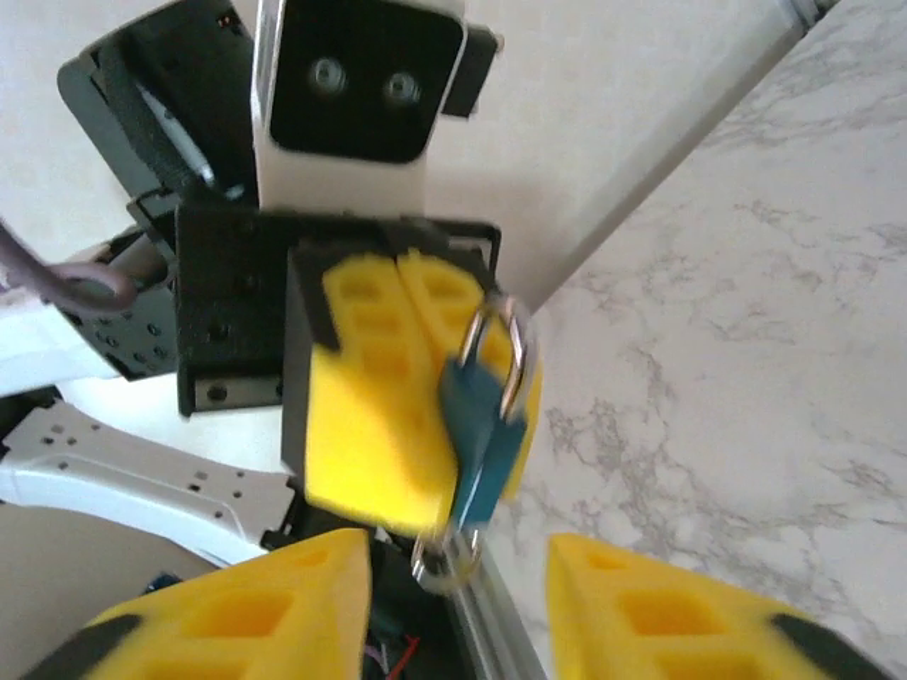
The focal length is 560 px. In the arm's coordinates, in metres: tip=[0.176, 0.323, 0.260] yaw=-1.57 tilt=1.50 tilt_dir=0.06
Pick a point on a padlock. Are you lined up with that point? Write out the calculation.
Padlock: pixel (475, 427)
Where the gripper would land if it went straight down: below the picture
Offset right in the picture ≈ 0.014 m
Offset up in the picture ≈ 0.015 m
Picture right, in the arm's axes = (cos(yaw), sin(yaw)) = (cos(-1.57), sin(-1.57)) = (0.001, -1.000)
Picture up, in the arm's axes = (-sin(yaw), cos(yaw)) = (1.000, 0.001)
Move = offset right × picture right + offset up × picture up = 0.014 × (0.001, -1.000) + 0.015 × (1.000, 0.001) = (0.015, -0.014) m
New position = tip + move = (0.176, 0.323) + (0.015, -0.014) = (0.191, 0.309) m
Distance to move = √(0.015² + (-0.014)²) = 0.021 m
Lined up (within 0.02 m)? 0.021 ≥ 0.02, so no
